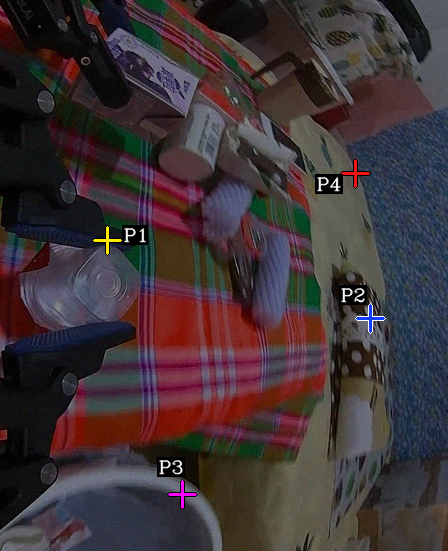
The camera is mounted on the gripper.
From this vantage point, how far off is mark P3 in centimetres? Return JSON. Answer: {"estimate_cm": 19.4}
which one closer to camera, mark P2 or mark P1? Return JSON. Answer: {"estimate": "mark P1"}
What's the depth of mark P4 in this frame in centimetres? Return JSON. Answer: {"estimate_cm": 136.0}
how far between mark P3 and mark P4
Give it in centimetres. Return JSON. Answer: {"estimate_cm": 152.6}
